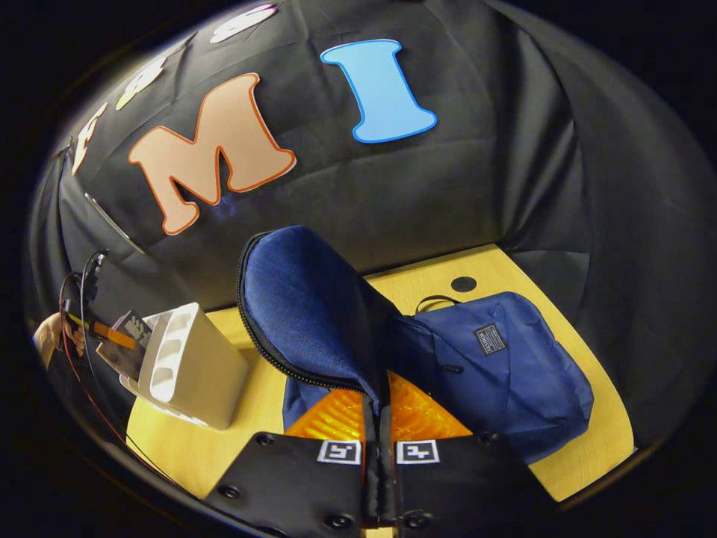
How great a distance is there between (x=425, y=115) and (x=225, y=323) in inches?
28.84

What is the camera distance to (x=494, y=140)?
35.0cm

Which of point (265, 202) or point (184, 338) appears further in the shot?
point (265, 202)

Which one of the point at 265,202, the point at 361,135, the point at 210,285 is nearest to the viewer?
the point at 361,135

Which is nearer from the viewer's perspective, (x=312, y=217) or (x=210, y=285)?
(x=312, y=217)

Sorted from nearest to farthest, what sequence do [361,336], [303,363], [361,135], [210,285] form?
[303,363], [361,336], [361,135], [210,285]

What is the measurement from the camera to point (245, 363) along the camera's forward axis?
1.374 feet

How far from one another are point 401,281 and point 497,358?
11.55 inches

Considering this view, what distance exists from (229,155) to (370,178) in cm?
27.8

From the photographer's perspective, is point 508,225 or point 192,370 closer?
point 192,370

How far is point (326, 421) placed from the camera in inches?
3.29

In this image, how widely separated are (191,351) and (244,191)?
336 mm

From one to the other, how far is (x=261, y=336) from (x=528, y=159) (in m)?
0.569

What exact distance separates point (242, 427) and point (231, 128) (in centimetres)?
59.1

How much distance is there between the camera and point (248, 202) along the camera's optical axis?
416 millimetres

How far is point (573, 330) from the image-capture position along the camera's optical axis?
0.238 m

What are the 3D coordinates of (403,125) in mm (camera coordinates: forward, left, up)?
(343, -72, 285)

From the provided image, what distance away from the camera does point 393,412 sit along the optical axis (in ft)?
0.297

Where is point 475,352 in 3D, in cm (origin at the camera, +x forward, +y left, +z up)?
(25.7, -14.5, -11.9)

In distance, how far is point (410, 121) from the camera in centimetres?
33.7

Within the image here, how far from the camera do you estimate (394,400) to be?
0.101 m

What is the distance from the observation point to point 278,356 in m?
0.097

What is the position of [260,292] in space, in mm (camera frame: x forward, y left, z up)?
(106, 47, -12)
